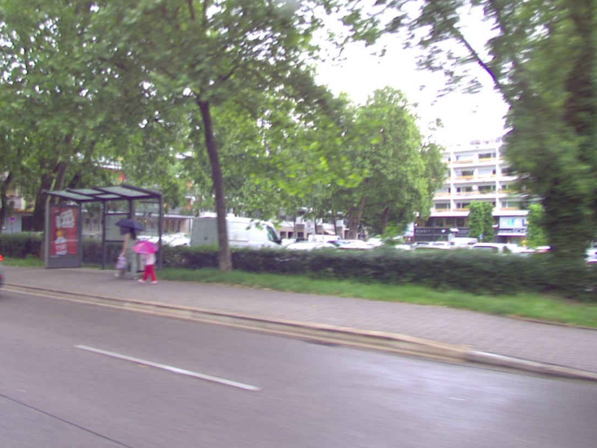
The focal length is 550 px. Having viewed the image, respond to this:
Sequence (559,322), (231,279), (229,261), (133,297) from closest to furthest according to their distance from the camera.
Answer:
(559,322)
(133,297)
(231,279)
(229,261)

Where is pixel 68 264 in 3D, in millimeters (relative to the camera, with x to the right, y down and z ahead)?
(-8577, 1488, 19398)

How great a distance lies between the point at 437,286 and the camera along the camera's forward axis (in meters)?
14.5

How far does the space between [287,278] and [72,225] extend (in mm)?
9604

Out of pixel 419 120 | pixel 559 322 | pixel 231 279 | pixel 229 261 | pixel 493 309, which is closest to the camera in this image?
pixel 559 322

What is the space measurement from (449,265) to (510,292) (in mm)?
1493

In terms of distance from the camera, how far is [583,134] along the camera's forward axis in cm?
1277

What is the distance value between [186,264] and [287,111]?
6.46 m

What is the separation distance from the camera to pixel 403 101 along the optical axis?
6311 centimetres

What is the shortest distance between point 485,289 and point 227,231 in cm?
733

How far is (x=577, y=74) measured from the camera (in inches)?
506

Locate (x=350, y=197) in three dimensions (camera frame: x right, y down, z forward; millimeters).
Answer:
(5833, -3041, 66025)

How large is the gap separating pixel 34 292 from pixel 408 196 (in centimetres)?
5631

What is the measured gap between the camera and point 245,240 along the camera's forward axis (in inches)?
858

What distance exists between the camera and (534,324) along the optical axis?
10.0m

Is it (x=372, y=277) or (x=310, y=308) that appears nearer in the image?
(x=310, y=308)

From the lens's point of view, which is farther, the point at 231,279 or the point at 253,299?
the point at 231,279

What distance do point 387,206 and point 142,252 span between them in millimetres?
66350

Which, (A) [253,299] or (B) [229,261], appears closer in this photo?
(A) [253,299]

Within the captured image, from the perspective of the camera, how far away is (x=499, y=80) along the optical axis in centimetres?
1187

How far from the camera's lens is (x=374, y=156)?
62241mm

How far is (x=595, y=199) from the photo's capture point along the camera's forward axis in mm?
13091

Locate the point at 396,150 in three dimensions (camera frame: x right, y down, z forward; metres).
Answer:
(10.49, -7.96, 62.68)
